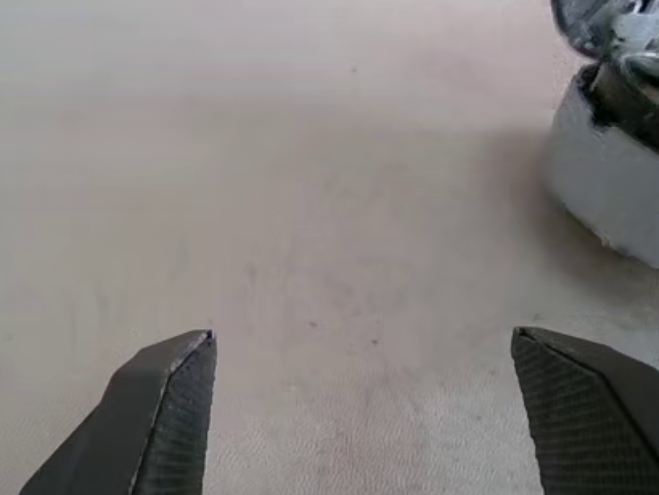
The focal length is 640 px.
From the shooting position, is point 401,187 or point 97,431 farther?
point 401,187

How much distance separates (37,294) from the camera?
0.493 feet

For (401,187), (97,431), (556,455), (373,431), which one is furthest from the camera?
(401,187)

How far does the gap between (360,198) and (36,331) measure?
3.78 inches

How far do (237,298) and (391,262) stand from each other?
43mm

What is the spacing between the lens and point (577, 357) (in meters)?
0.08

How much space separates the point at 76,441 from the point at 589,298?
0.464 feet

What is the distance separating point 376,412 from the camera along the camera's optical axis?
141 millimetres

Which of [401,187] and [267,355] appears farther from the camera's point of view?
[401,187]

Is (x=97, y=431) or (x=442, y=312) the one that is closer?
(x=97, y=431)

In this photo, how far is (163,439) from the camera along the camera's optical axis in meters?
0.07

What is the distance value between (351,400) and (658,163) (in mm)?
89

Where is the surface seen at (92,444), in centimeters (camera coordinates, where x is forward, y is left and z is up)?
(6.5, 2.5, -2.1)

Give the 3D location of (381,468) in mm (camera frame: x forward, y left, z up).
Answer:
(132, -11, -47)

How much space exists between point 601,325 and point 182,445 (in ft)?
0.41

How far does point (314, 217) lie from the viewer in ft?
0.59

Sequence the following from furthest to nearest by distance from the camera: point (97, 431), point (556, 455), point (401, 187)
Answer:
point (401, 187), point (556, 455), point (97, 431)

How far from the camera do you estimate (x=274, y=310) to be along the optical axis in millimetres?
156

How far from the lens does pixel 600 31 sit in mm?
165

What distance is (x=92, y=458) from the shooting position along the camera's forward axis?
0.06 meters

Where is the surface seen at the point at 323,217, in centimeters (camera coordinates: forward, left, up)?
(18.0, 0.2, 0.8)

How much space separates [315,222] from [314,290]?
2.4cm

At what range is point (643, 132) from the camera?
14.9 cm
